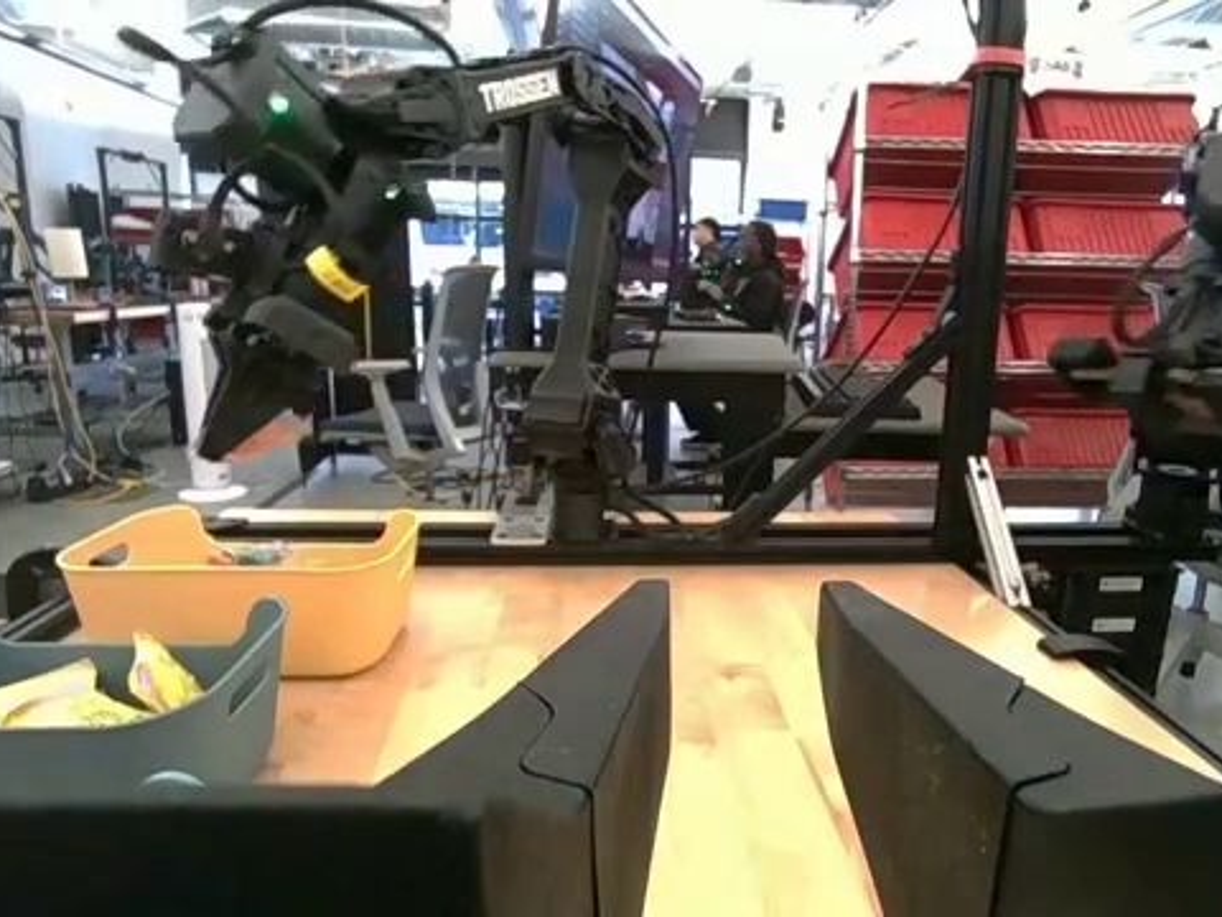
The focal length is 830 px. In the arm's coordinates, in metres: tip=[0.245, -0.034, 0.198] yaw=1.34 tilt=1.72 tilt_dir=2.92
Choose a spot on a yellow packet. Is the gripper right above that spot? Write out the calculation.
Yellow packet: pixel (161, 683)
Where the gripper would land: below the picture
Gap right in the picture ≈ -0.274 m
Gap up in the picture ≈ 0.275 m
Picture right, in the arm's axes = (cos(yaw), sin(yaw)) = (cos(1.34), sin(1.34)) = (0.229, 0.973)
Picture up, in the arm's axes = (-sin(yaw), cos(yaw)) = (-0.973, 0.229)
Move = gap right × picture right + gap up × picture up = -0.274 × (0.229, 0.973) + 0.275 × (-0.973, 0.229) = (-0.330, -0.204) m
Goal = tip + move = (0.245, -0.034) + (-0.330, -0.204) = (-0.085, -0.238) m
Length of the move = √((-0.330)² + (-0.204)²) = 0.388 m
Lined up (within 0.02 m)? 0.388 ≥ 0.02, so no
